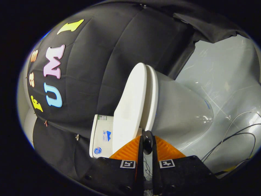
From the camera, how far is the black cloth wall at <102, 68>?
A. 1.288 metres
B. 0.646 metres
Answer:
B
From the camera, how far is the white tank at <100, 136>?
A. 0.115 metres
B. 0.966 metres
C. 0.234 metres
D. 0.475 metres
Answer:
D
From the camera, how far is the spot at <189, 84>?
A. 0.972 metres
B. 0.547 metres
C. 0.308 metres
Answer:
B
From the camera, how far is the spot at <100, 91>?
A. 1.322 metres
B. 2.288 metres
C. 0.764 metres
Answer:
C
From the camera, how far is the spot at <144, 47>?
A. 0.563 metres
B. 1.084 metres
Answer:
A
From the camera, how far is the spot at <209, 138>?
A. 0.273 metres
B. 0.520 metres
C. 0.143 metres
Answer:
A
